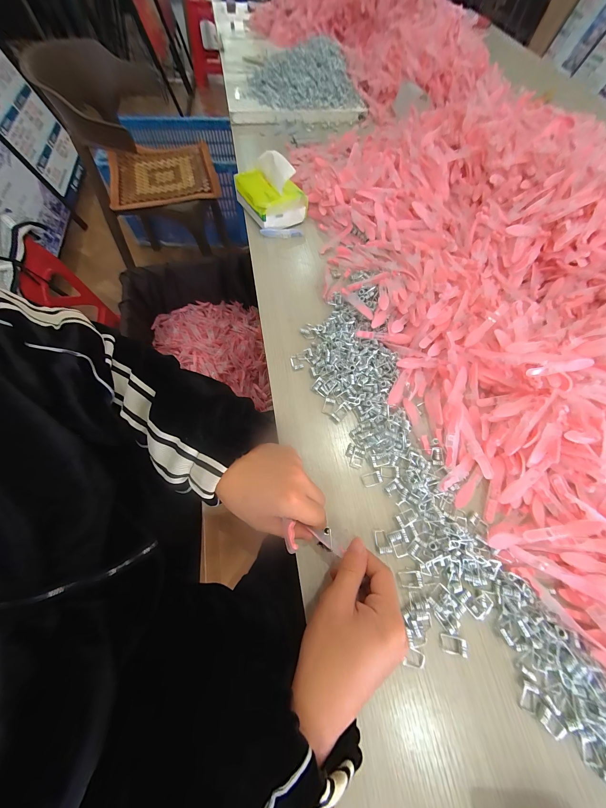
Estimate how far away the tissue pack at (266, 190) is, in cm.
49.2
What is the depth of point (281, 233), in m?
0.490
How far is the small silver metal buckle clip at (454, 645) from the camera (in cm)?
25.2
